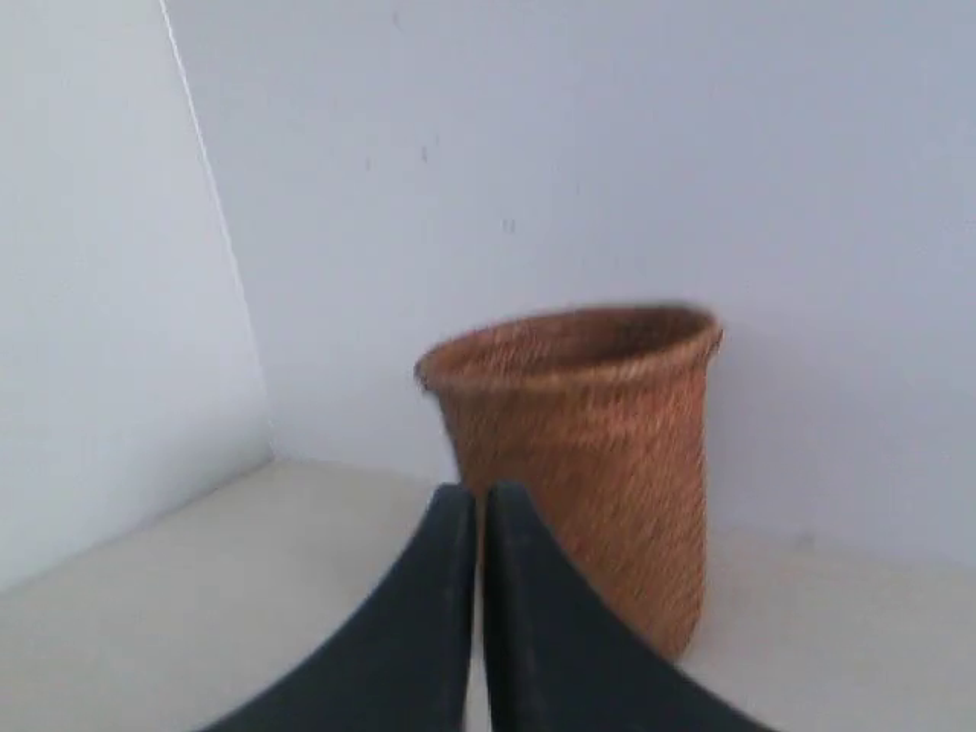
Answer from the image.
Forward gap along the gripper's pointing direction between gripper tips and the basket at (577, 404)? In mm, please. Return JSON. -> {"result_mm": 382}
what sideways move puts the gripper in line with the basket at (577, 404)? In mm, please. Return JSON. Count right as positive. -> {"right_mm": 70}
